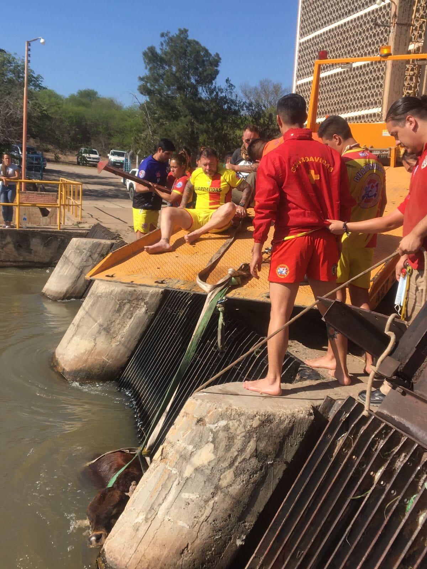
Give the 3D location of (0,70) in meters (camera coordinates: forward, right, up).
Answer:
(27.44, -10.52, 10.59)

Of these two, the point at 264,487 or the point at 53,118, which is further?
the point at 53,118

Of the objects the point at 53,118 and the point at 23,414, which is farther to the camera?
the point at 53,118

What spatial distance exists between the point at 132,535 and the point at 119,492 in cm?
67

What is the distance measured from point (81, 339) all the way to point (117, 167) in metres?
40.0

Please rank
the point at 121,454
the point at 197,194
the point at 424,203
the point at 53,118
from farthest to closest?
the point at 53,118, the point at 197,194, the point at 121,454, the point at 424,203

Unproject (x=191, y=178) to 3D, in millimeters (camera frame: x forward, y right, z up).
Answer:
(6840, -274, 1308)

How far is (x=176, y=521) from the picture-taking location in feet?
9.87

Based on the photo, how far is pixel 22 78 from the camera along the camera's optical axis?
2827cm

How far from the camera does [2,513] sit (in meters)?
3.90

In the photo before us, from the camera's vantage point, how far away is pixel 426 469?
8.59 feet

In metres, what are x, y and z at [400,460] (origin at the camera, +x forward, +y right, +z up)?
(2.72, 0.91, -0.86)

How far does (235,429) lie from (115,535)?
3.11 ft

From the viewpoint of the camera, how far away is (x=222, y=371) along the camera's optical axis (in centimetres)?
322

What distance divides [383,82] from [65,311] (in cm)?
620

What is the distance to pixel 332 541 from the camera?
2.75 metres

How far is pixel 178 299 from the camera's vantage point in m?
6.03

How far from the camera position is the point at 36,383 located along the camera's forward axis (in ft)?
20.0

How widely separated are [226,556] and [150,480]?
585 mm

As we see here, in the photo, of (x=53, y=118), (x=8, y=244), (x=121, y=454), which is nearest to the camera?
(x=121, y=454)

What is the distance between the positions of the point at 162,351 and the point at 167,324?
33cm

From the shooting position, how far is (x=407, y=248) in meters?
2.90

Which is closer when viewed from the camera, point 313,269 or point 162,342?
point 313,269
